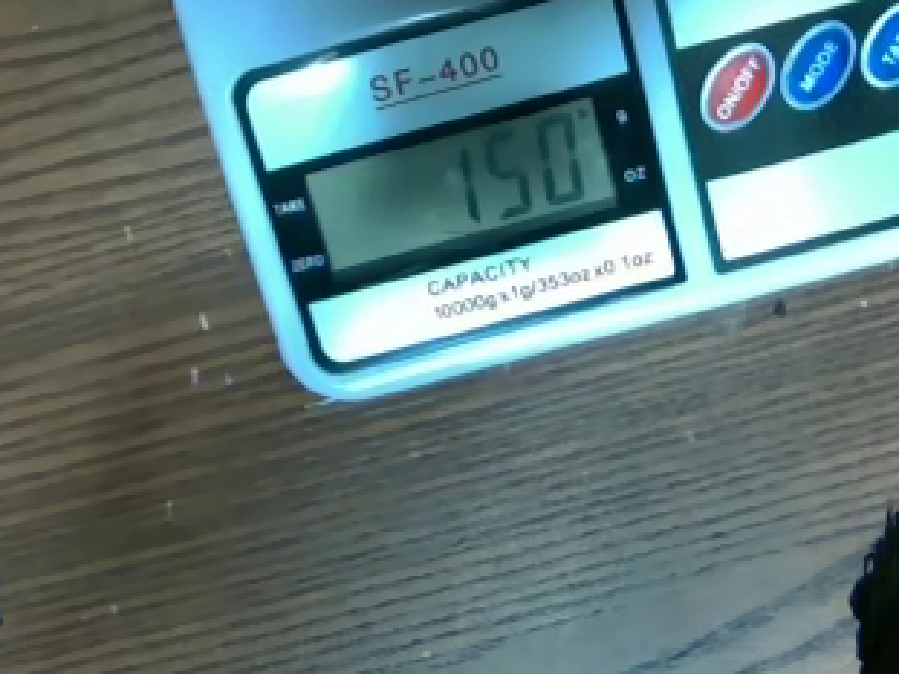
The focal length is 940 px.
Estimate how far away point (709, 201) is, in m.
0.166
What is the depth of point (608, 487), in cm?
18.6
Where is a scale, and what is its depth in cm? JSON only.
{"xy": [611, 102], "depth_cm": 16.2}
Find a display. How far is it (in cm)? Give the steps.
Position in the image: (510, 175)
Endpoints: (321, 227), (605, 151)
Span in the image = sqrt((605 - 321)**2 + (227 - 151)**2) = 294 px
Real span ~ 5.2 cm
Distance from the camera = focal length * real span / span in the image = 940 * 5.2 / 294 = 16.6 cm
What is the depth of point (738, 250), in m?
0.168
